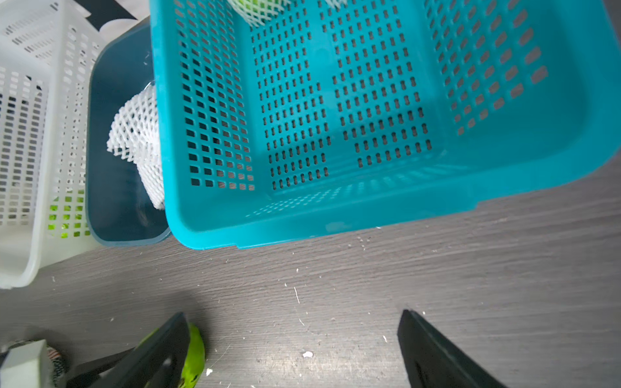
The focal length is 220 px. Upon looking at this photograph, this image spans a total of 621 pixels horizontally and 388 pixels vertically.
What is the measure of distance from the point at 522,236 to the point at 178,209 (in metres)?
0.277

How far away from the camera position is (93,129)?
27.0 centimetres

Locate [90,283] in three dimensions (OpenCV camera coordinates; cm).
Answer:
(-38.6, 14.6, 36.2)

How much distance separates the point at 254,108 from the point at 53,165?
234mm

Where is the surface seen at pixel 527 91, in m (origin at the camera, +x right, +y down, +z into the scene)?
(0.120, -0.053, 0.128)

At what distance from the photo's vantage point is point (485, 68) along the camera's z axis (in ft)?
0.505

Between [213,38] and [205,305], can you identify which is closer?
[213,38]

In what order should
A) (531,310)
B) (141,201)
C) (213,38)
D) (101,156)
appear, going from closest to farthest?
(531,310) → (213,38) → (101,156) → (141,201)

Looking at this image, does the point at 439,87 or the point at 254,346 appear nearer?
the point at 439,87

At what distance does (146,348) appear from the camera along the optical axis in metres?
0.068

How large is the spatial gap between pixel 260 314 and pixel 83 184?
10.62 inches

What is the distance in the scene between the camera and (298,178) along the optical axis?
24.6cm

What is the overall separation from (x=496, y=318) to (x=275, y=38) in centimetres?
34.6

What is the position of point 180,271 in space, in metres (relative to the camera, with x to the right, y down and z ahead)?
(-0.184, 0.102, 0.299)

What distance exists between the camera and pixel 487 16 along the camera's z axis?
0.486 feet

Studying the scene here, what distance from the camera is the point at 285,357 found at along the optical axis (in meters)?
0.240

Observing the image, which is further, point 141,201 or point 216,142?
point 141,201

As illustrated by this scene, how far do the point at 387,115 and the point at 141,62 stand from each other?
0.331m

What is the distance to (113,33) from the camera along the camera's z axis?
0.388 meters

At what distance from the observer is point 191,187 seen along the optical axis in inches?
7.14

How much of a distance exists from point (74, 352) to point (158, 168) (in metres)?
0.378

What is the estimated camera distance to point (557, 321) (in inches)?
6.86

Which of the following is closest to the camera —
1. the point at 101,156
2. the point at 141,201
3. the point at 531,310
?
the point at 531,310
